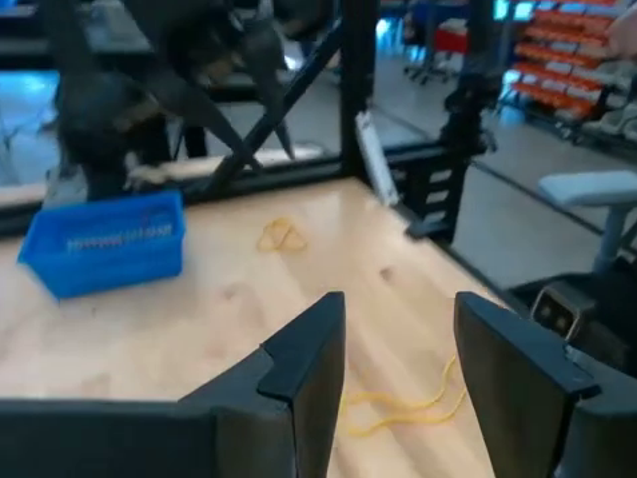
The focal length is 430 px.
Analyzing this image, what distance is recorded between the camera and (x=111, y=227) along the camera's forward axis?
1.799 feet

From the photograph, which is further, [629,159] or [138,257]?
[629,159]

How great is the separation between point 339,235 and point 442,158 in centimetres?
31.0

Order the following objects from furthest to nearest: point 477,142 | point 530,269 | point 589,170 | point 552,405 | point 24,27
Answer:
point 589,170, point 530,269, point 24,27, point 477,142, point 552,405

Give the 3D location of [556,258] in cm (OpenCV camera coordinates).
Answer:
(108.8, 8.9, 187.4)

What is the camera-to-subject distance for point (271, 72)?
314 mm

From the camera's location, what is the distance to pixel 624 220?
819 millimetres

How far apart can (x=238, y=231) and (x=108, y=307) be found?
18.2 centimetres

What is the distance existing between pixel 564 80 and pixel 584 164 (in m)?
0.89

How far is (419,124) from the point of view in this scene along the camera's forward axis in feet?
10.94

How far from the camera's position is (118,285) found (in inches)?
19.00

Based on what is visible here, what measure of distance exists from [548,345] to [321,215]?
54.7 cm

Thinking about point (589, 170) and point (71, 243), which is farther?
point (589, 170)

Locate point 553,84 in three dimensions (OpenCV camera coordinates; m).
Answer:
(1.908, -1.255, 3.329)

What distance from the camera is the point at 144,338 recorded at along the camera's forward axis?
0.42 m

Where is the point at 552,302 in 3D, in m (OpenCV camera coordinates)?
(0.214, 0.058, 0.375)

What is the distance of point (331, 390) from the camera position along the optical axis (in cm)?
8.5

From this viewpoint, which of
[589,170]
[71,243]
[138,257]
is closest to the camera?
[138,257]

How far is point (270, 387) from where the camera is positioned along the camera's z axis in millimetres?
62

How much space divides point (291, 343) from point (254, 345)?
1.130 ft

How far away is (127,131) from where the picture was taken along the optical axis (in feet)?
1.88

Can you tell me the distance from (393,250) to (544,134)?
3.42 meters

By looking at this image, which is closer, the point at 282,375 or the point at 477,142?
the point at 282,375
